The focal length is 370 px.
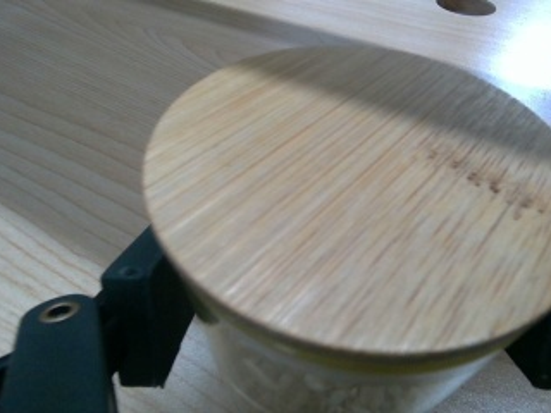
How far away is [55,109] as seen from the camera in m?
0.209

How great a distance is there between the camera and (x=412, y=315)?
0.036 metres

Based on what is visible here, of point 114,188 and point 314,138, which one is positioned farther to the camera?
point 114,188

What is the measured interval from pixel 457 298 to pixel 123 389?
0.306 feet

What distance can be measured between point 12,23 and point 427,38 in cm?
30.1

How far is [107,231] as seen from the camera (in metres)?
0.152

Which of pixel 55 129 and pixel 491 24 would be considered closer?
pixel 55 129

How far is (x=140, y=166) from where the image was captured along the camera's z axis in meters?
0.177

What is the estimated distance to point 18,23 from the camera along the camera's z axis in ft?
0.922

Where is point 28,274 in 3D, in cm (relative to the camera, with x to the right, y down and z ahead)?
(-8.9, 2.5, 14.0)

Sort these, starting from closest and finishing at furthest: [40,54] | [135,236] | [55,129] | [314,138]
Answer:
[314,138] → [135,236] → [55,129] → [40,54]

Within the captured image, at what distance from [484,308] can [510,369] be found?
0.102 m

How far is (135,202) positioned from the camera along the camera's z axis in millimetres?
162

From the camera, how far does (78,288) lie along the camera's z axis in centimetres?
13.6

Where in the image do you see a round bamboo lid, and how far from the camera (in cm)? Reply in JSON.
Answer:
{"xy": [365, 197], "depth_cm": 4.6}

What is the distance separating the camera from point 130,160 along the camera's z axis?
0.180m

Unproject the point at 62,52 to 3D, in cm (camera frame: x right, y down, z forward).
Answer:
(-13.8, -10.0, 25.1)

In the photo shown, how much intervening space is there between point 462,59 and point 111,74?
0.226 meters
